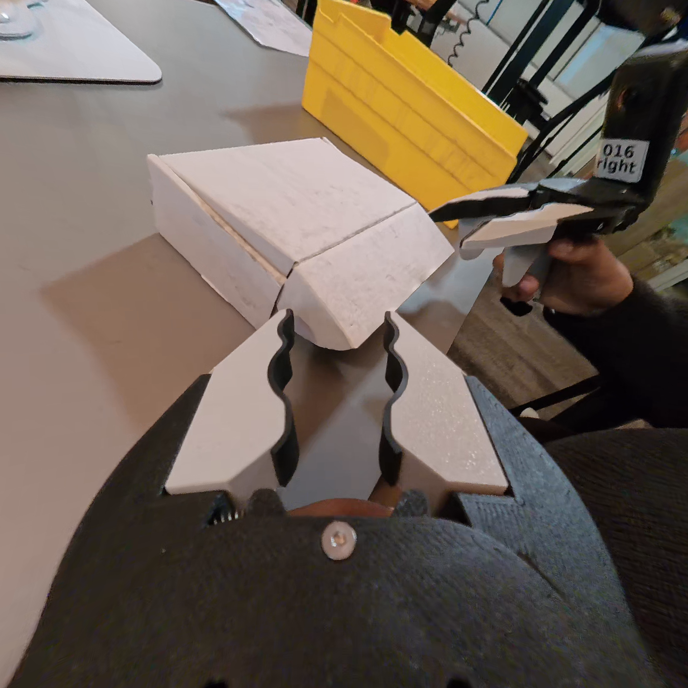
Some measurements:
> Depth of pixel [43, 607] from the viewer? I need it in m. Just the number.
0.10
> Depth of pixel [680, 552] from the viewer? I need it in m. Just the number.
0.16
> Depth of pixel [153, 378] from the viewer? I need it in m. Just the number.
0.15
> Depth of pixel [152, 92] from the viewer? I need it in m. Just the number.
0.27
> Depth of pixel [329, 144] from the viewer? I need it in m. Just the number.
0.24
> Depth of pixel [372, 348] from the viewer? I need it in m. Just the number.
0.23
